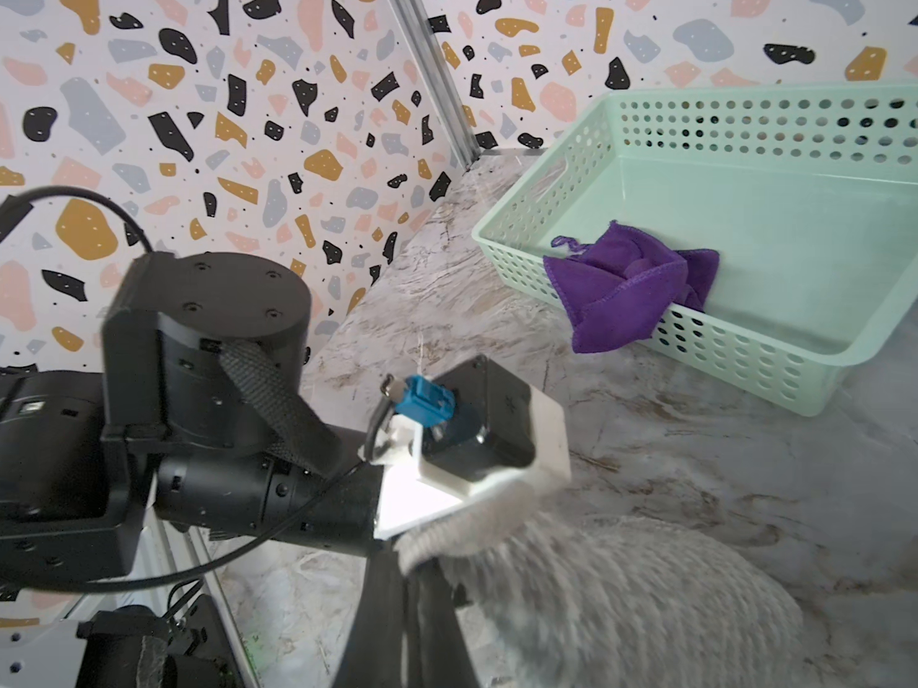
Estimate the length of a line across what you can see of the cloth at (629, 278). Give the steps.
True size ≈ 15.4 cm
Endpoints: (561, 301), (712, 250)
Size in the image = √((712 − 561)² + (301 − 250)²) = 159 px
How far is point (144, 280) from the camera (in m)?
0.143
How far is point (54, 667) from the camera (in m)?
0.276
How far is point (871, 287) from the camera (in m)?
0.321
